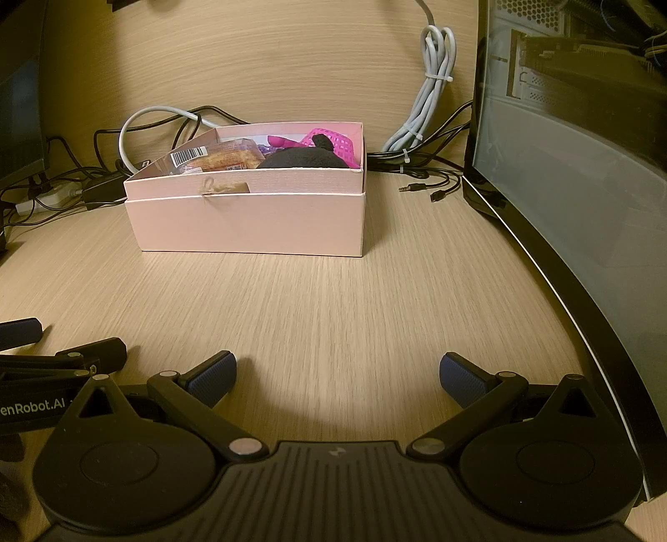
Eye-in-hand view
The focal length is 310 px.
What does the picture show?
A black gripper reaches over a light wooden desk toward an open pink box of assorted items, with cables behind it and a dark glass-sided case on the right.

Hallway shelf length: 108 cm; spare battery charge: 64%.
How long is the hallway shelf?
The hallway shelf is 108 cm long.

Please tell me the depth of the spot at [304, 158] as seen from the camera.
0.22 m

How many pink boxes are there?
Just one

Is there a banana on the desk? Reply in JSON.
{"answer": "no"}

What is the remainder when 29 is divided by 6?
It's 5

